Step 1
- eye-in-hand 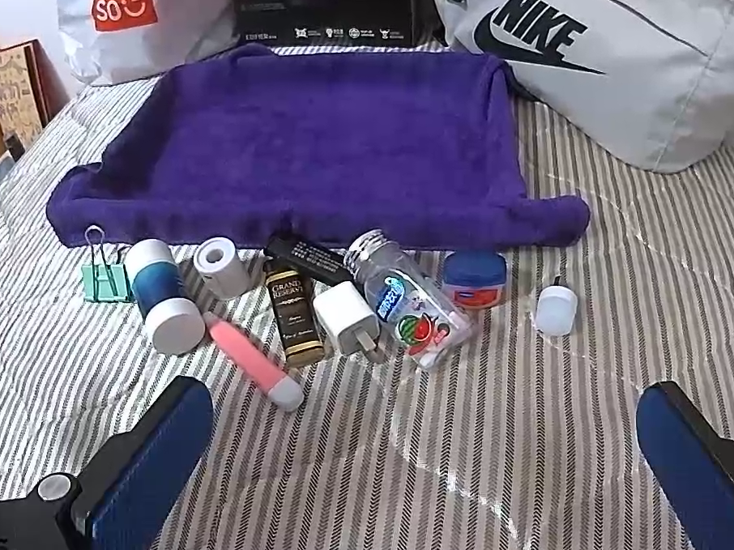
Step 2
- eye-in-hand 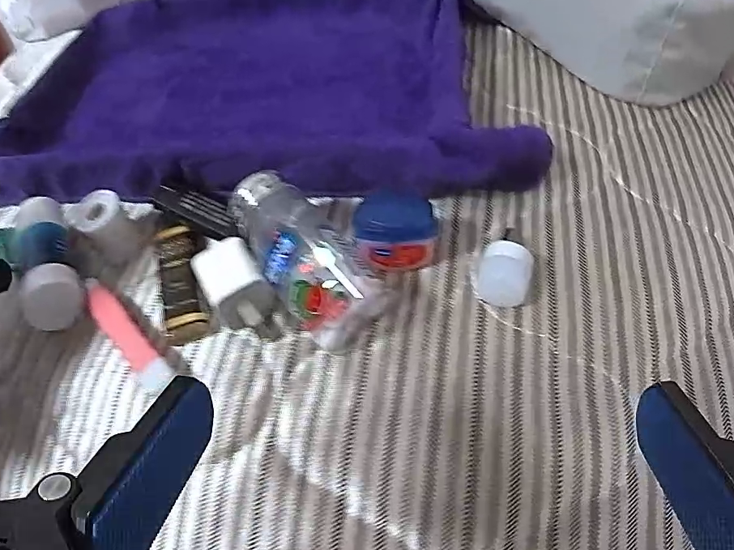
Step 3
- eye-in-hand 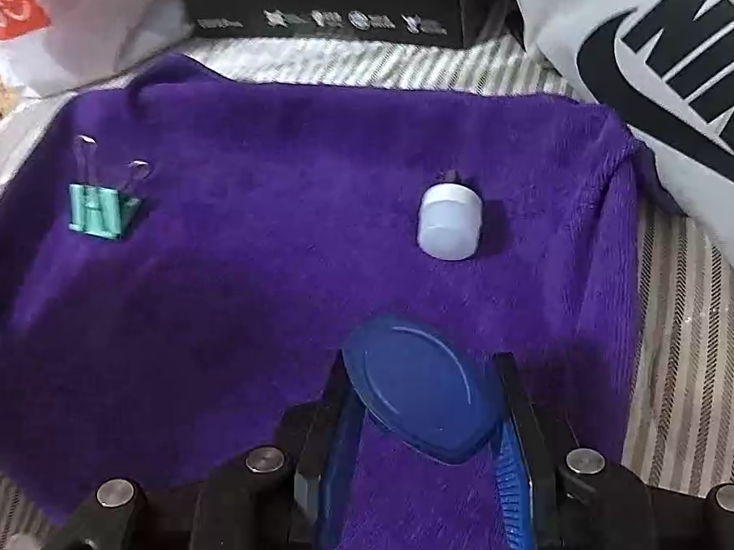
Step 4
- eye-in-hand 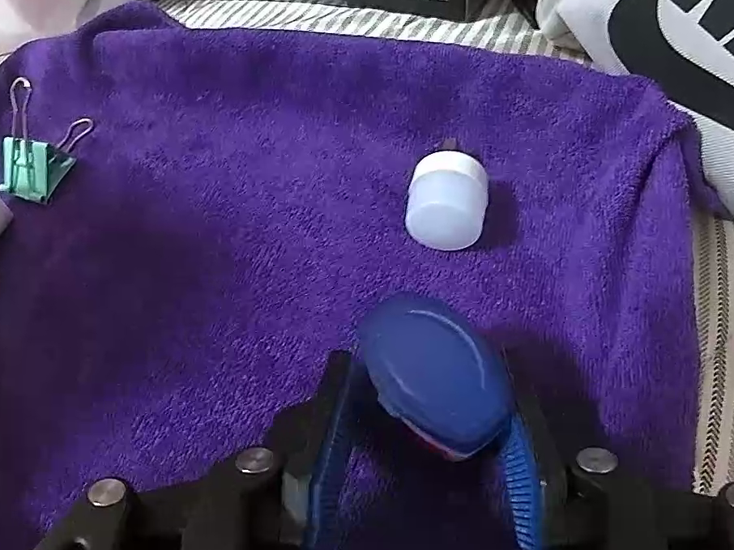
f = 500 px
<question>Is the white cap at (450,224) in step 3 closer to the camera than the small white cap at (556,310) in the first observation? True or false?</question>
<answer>true</answer>
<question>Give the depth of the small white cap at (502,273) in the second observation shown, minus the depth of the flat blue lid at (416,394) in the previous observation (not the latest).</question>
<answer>11.7cm</answer>
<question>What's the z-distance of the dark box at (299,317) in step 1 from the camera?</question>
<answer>28.4cm</answer>
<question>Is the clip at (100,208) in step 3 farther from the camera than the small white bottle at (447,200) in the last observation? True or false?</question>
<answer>true</answer>
